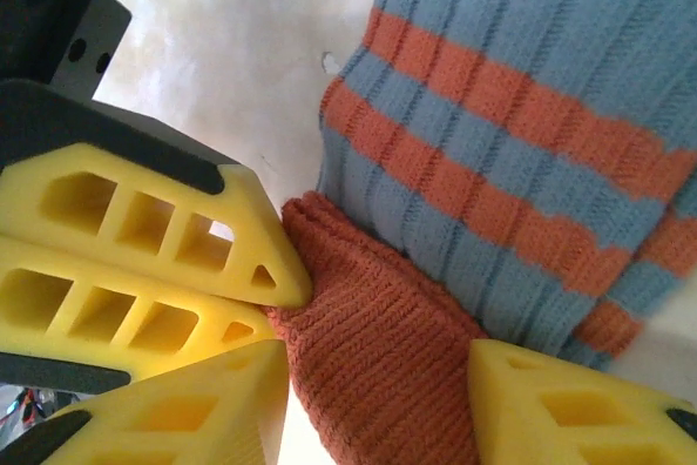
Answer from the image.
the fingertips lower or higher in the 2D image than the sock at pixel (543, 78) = lower
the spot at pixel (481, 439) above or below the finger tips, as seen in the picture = below
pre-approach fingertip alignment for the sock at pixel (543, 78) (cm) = right 3, up 5
